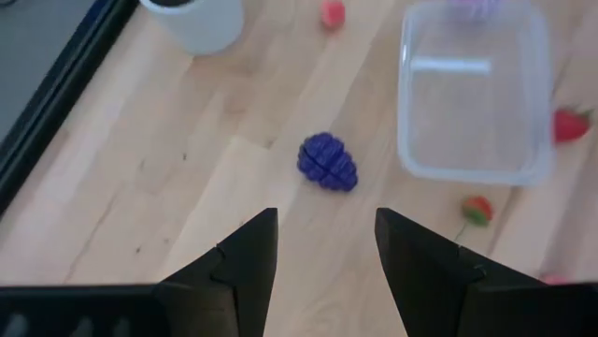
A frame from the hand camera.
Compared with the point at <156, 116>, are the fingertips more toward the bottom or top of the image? The fingertips are closer to the bottom edge than the point at <156, 116>.
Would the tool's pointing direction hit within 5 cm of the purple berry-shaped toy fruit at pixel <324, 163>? Yes.
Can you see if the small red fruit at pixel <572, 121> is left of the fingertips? No.
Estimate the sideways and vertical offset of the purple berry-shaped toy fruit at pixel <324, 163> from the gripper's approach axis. In the tool frame, pointing the fingers straight at the purple berry-shaped toy fruit at pixel <324, 163> calls for a shift of 1.0 cm to the right and 3.1 cm down.
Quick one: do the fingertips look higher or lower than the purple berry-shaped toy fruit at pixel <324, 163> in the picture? In the picture, the fingertips appear lower than the purple berry-shaped toy fruit at pixel <324, 163>.
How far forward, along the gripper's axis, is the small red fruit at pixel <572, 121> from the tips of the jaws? About 17.1 cm, forward only.
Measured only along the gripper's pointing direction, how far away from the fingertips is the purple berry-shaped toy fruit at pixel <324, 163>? The purple berry-shaped toy fruit at pixel <324, 163> is 16.3 cm ahead.
